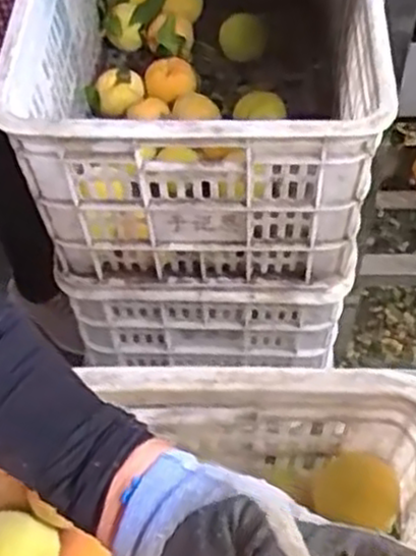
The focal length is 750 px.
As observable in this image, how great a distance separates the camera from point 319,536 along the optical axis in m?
0.382

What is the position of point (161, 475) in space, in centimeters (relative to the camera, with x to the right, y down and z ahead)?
(-2.3, 10.0, 39.3)

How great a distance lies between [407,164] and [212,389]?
91.3cm

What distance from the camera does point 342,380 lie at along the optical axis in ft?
1.699

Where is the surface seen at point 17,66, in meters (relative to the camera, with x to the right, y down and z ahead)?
(-0.174, -0.195, 0.699)

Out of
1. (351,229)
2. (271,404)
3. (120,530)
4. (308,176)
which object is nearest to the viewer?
(120,530)

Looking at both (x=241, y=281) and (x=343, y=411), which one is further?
(x=241, y=281)

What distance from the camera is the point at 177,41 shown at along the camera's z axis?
1.007 meters

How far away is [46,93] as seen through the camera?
0.773 m

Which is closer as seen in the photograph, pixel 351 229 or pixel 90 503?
pixel 90 503

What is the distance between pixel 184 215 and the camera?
0.757m

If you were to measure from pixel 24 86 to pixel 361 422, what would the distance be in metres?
0.435

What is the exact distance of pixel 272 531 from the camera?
0.347 meters

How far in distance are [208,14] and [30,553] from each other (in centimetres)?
84.3

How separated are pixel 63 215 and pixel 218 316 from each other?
0.259 m

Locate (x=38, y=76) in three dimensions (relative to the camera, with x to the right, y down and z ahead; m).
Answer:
(-0.167, -0.198, 0.747)

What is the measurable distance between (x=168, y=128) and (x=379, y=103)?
0.185 m

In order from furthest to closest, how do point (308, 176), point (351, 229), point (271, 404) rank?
point (351, 229), point (308, 176), point (271, 404)

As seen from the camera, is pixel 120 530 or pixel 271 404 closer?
pixel 120 530

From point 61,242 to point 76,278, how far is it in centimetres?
7.4

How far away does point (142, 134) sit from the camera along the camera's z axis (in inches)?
25.17

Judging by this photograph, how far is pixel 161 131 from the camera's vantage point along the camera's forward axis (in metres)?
0.638

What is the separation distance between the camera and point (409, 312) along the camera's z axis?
1.667m
